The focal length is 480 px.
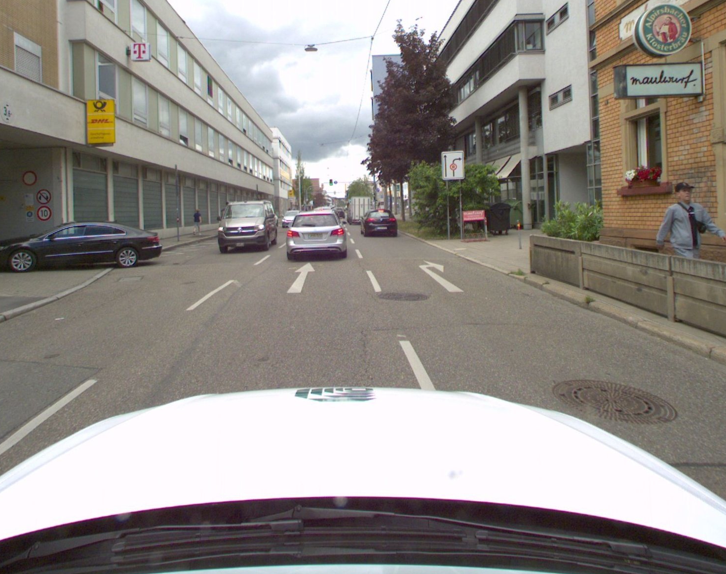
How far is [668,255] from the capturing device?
6188mm

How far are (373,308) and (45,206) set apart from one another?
611 inches

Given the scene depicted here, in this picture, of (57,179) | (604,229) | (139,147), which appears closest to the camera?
(604,229)

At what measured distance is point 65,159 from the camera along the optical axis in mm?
16748

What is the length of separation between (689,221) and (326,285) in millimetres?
5845

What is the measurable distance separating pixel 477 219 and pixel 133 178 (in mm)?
16783

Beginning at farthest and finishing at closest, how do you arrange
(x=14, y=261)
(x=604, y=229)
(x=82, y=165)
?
(x=82, y=165)
(x=14, y=261)
(x=604, y=229)

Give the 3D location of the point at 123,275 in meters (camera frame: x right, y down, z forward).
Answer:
(-6.42, -0.30, 12.47)

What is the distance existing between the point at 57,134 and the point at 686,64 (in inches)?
668

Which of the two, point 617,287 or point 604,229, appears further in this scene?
point 604,229

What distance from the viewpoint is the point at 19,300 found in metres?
8.64

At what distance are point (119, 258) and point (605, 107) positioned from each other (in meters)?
13.3

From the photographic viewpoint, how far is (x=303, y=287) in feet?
29.9

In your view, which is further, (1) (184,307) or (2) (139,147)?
(2) (139,147)

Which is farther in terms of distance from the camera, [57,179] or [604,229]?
[57,179]

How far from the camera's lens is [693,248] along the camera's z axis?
7133mm

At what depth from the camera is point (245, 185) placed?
47348 millimetres

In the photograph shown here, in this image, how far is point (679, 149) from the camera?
816cm

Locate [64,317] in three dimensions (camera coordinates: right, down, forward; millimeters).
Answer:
(-4794, 476, 7521)

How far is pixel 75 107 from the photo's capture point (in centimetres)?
1568

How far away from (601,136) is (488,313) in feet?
19.1

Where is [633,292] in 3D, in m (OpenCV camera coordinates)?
(3.70, 0.03, 6.99)

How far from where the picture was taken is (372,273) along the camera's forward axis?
10935mm
